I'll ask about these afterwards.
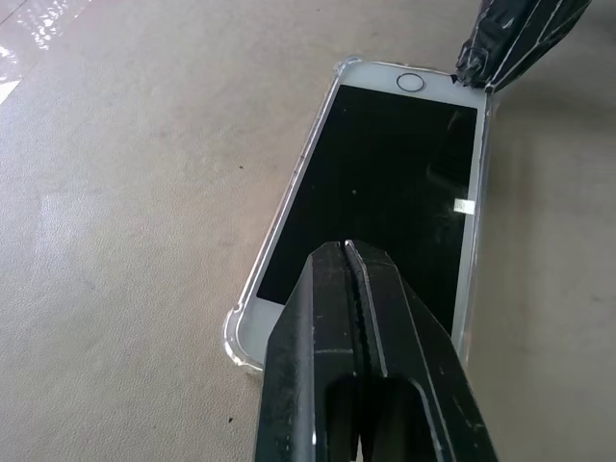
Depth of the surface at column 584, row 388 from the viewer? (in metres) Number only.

0.10

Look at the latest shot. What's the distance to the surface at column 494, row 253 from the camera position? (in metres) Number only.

0.12

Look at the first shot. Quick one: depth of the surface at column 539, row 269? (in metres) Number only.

0.12

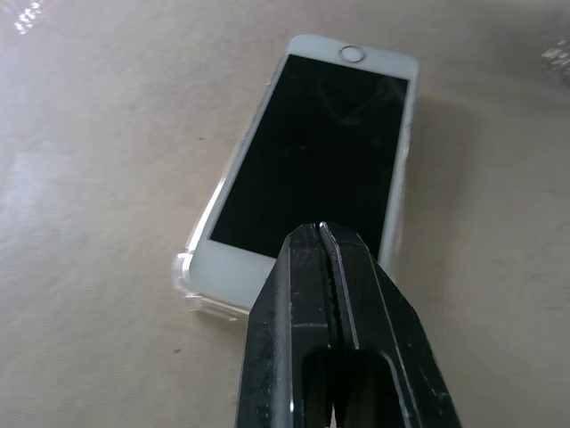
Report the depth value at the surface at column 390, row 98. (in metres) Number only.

0.13

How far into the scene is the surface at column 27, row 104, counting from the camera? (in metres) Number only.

0.15

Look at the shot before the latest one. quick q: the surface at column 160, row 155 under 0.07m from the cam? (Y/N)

N

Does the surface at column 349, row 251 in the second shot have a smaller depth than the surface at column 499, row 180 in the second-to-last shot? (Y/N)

Y

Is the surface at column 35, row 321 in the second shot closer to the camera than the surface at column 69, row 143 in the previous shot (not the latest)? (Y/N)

Y

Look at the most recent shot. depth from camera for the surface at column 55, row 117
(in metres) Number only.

0.15

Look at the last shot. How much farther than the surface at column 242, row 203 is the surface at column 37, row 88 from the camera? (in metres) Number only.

0.04

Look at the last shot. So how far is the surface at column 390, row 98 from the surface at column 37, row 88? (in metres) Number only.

0.15

